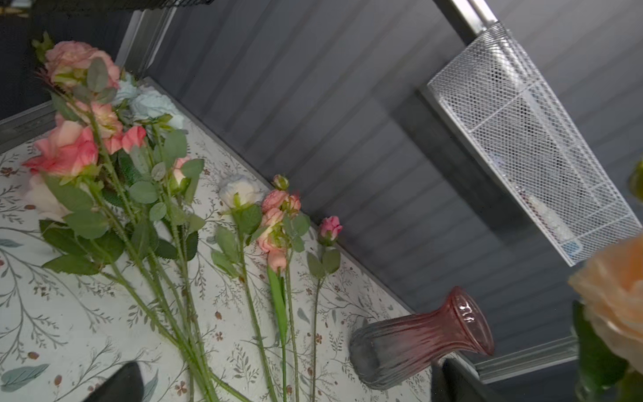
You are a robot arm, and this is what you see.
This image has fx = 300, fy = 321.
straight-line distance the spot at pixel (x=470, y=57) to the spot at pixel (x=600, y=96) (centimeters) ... 23.9
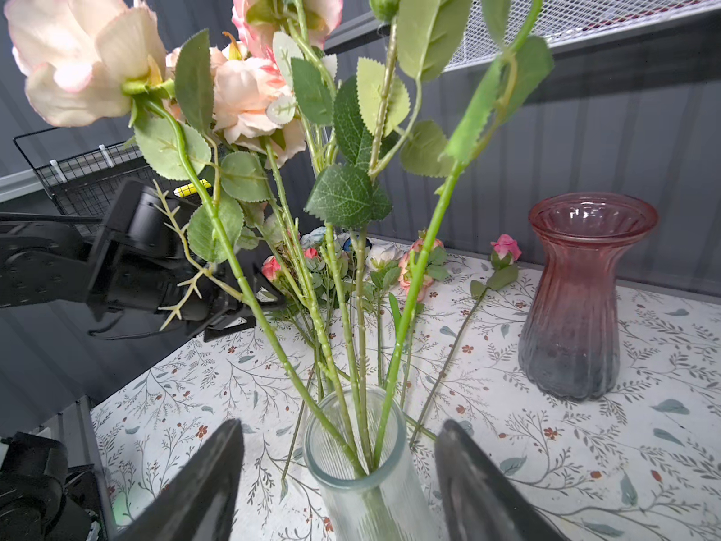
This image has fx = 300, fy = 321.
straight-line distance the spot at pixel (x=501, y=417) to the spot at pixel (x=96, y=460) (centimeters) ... 59.2
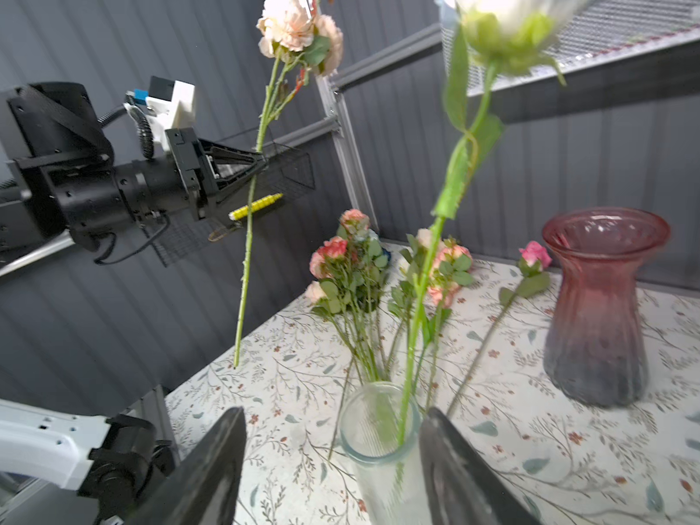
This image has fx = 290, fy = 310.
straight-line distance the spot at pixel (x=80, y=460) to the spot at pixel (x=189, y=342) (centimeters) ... 39.4
